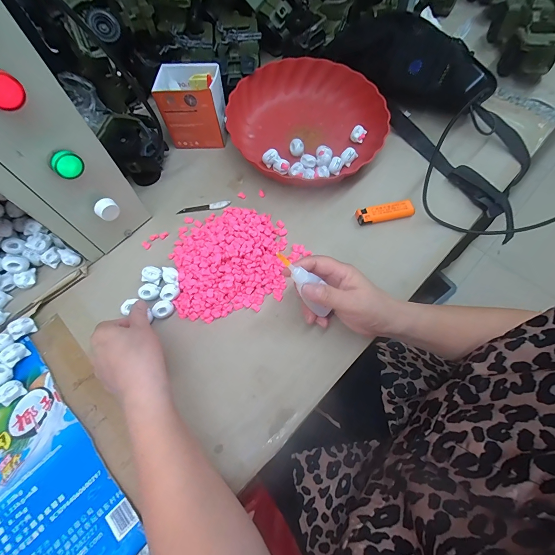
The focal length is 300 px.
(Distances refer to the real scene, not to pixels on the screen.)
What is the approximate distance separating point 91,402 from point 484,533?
0.376 m

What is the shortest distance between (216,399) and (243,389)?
3.3 cm

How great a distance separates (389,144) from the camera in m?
0.471

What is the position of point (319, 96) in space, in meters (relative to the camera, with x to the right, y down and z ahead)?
(0.073, -0.313, 0.511)

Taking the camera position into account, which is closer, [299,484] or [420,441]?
[420,441]

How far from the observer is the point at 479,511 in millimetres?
196

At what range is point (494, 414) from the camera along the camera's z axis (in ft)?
0.756

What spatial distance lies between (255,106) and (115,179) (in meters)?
0.271

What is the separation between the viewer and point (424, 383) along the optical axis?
0.429 meters

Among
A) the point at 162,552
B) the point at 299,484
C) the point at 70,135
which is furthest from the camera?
the point at 299,484

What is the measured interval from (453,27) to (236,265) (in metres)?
0.769

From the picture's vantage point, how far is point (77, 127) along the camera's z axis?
300mm

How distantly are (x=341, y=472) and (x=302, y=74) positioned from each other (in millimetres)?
624

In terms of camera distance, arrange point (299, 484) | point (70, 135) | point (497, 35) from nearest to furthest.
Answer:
point (70, 135)
point (299, 484)
point (497, 35)

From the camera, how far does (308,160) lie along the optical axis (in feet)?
1.493

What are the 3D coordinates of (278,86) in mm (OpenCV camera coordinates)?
(1, -331, 513)

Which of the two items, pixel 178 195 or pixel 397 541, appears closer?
pixel 397 541

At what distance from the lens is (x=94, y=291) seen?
40.3 centimetres

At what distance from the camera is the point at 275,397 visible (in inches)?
13.31

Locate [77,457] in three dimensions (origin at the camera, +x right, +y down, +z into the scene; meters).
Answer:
(-0.211, 0.190, 0.312)

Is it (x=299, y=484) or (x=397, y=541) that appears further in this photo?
(x=299, y=484)

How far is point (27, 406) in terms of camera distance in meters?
0.336

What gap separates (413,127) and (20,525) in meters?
0.704
